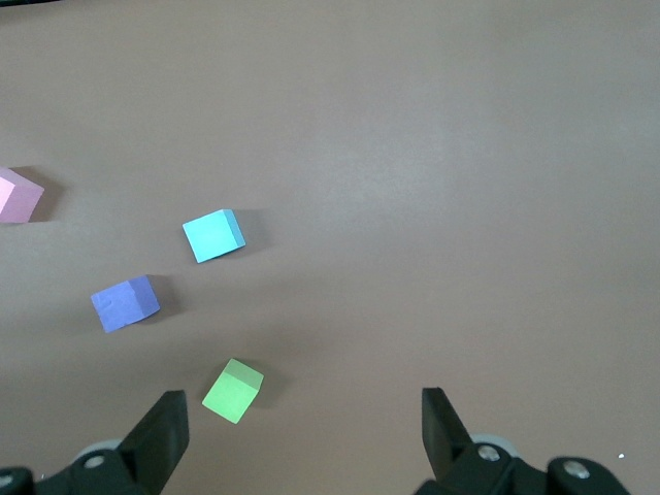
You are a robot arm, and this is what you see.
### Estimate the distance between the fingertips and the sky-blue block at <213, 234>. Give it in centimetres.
42.9cm

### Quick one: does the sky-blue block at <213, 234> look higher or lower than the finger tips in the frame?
higher

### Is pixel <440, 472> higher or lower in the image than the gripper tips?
lower

